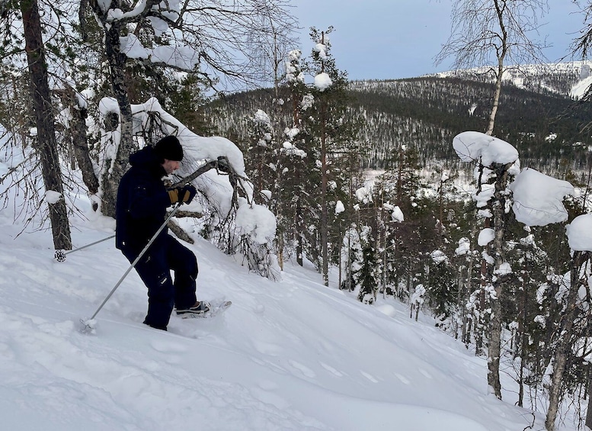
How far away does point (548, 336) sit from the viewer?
8.95 m

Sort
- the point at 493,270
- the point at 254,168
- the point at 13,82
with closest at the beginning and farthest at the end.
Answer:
1. the point at 13,82
2. the point at 493,270
3. the point at 254,168

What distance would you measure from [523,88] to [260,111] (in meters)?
13.2

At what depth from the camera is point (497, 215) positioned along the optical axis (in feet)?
27.5

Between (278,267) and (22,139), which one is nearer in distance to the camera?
(22,139)

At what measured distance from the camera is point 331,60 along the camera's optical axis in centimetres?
1909

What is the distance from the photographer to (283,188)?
20.1 metres

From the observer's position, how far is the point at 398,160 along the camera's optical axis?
88.5 ft

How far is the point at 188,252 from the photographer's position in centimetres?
398

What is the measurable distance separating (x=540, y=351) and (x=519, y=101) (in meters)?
6.74

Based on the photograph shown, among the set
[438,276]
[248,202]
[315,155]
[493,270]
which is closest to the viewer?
[248,202]

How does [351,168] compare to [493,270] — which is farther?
[351,168]

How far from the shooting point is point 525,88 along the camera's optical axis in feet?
28.7

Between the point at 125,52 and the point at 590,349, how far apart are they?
1117cm

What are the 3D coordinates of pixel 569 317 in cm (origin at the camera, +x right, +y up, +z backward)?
(547, -204, -710)

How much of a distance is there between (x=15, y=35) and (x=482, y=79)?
918cm

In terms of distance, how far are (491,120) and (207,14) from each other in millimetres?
7024

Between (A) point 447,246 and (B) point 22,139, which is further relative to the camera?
(A) point 447,246

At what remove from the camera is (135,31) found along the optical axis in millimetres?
6160

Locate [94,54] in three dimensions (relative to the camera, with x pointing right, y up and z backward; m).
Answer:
(-3.57, 2.85, -6.30)

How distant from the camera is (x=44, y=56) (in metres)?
4.73

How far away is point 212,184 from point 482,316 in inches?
504

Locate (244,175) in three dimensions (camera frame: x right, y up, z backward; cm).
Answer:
(-102, 79, -711)
